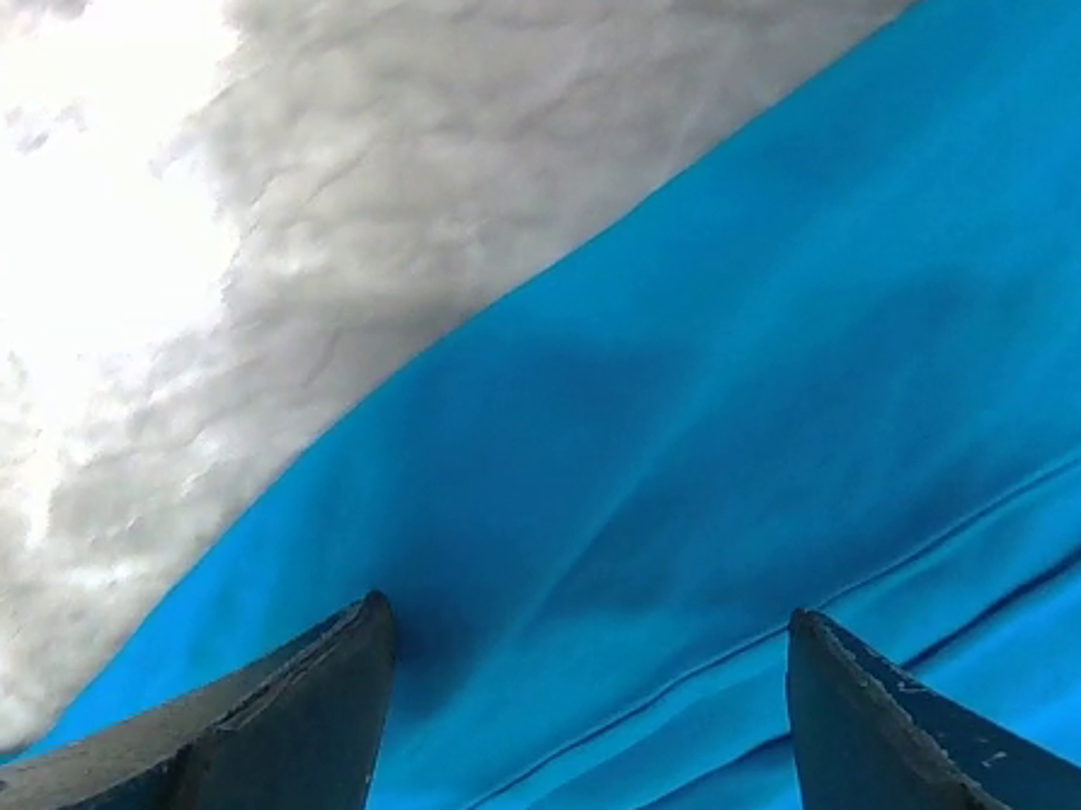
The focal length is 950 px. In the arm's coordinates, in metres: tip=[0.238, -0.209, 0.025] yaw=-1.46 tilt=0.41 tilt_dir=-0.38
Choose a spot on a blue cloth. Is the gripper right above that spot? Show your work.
Blue cloth: at (997, 362)
Where the gripper would land: (576, 588)
Error right in the image ~ 0.068 m
Error up in the image ~ 0.036 m
Image right, in the arm's axes = (cos(yaw), sin(yaw)) = (cos(-1.46), sin(-1.46)) = (0.111, -0.994)
Image up, in the arm's axes = (-sin(yaw), cos(yaw)) = (0.994, 0.111)
Move = error right * image right + error up * image up = 0.068 * (0.111, -0.994) + 0.036 * (0.994, 0.111) = (0.043, -0.064) m
Goal = tip + move = (0.238, -0.209) + (0.043, -0.064) = (0.281, -0.273) m
Length of the move = sqrt(0.043**2 + (-0.064)**2) = 0.077 m
Lined up (within 0.02 m)? 0.077 >= 0.02, so no
